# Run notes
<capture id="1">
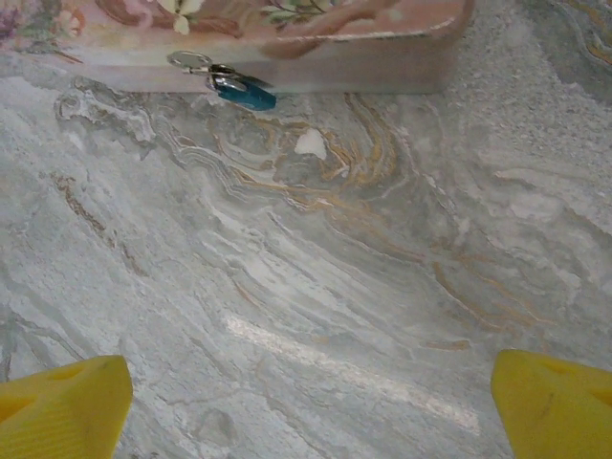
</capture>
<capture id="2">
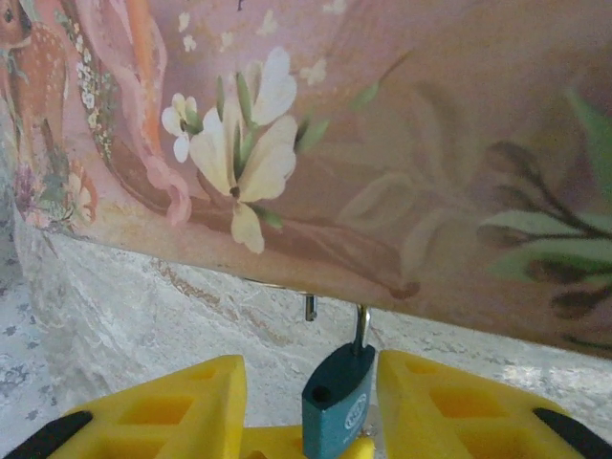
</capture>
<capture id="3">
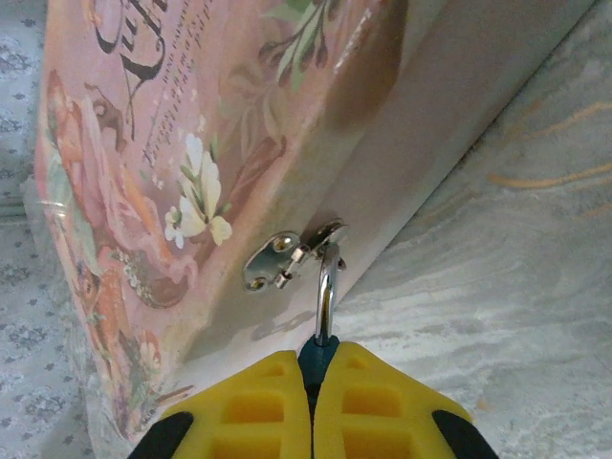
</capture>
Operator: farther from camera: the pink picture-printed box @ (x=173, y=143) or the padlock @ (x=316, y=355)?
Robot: pink picture-printed box
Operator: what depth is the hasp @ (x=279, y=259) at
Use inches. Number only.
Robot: 3.9
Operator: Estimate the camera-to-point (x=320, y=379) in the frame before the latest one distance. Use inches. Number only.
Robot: 3.7
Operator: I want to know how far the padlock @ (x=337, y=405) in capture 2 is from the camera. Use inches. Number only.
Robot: 3.5
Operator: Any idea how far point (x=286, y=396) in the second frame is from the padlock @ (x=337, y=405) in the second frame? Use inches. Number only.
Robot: 4.6
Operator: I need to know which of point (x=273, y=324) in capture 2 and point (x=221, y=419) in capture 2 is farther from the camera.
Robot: point (x=273, y=324) in capture 2
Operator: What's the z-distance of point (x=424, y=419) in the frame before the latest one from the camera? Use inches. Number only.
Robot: 2.4
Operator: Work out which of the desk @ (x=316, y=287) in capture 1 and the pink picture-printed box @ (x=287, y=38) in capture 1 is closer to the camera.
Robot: pink picture-printed box
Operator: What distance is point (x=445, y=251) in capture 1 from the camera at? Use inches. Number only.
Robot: 8.6
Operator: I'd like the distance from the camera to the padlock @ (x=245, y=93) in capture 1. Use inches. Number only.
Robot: 8.2
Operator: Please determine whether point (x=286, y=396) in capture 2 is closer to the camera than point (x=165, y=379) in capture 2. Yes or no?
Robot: No
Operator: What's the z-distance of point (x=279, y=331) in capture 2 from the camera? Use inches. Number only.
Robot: 7.5
